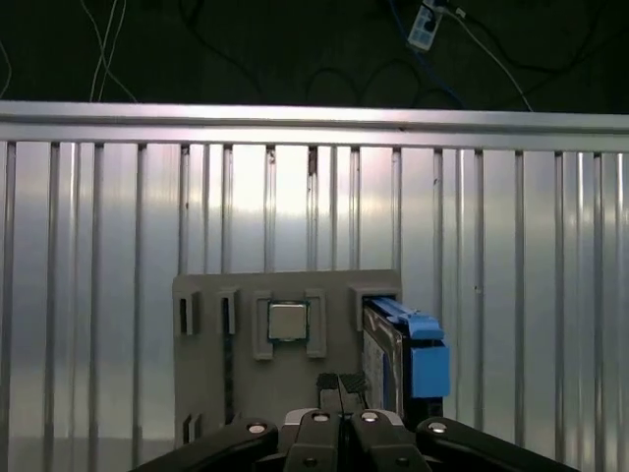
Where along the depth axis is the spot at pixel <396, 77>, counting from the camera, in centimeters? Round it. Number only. 123
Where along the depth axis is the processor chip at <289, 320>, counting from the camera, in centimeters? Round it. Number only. 34
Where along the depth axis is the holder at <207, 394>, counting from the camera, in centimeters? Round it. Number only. 35
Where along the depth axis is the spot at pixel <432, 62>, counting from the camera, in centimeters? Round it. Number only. 123
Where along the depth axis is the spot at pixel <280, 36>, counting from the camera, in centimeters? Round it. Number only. 122
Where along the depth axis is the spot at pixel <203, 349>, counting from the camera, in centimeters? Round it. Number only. 35
